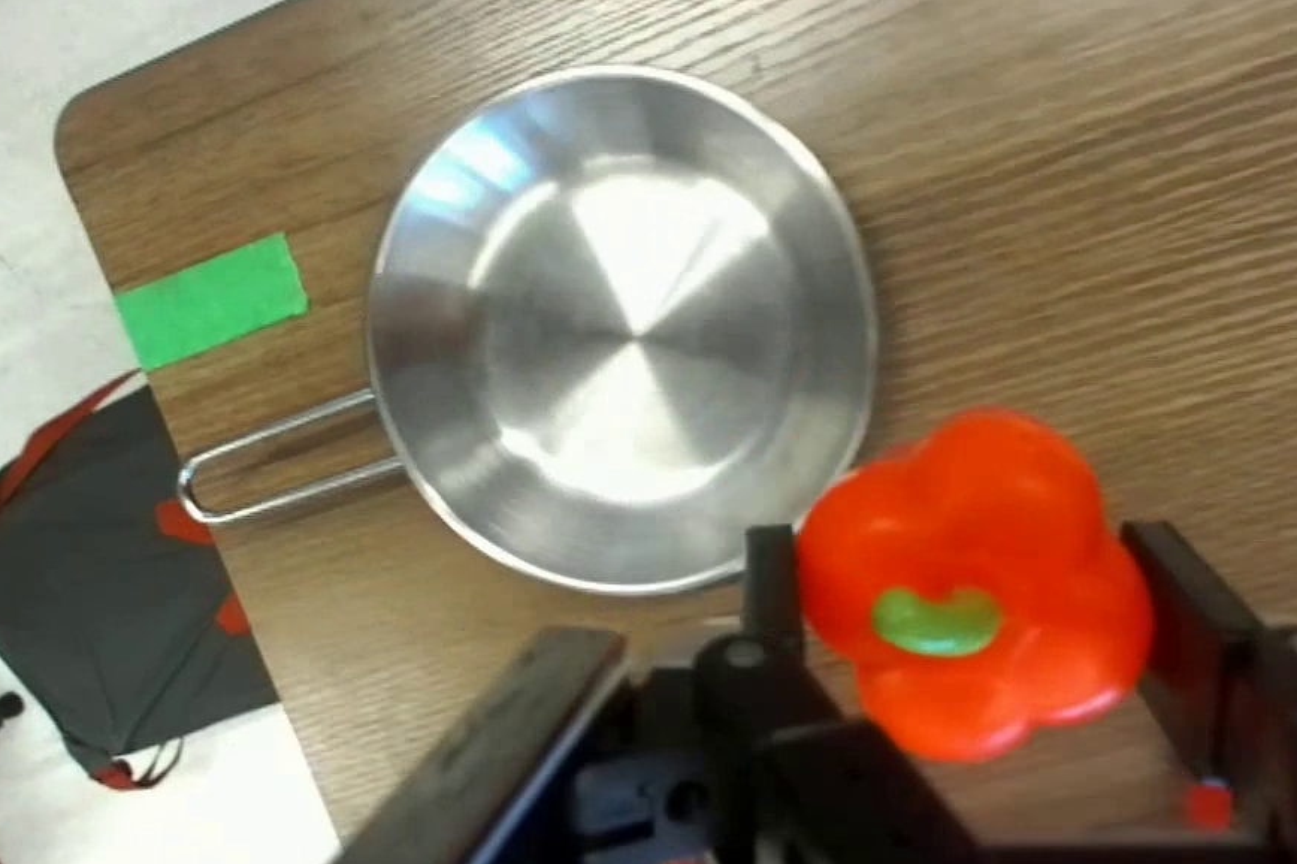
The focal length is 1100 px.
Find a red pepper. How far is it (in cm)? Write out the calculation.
Location: (972, 577)
Opposite edges: (842, 656), (1104, 525)
Apparent size = √((1104 − 842)² + (656 − 525)²) = 293 px
True size ≈ 4.6 cm
Distance = focal length × true size / apparent size = 1100 × 4.6 / 293 = 17.3 cm
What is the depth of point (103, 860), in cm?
128.0
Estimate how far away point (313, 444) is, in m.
0.345
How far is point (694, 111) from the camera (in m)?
0.290
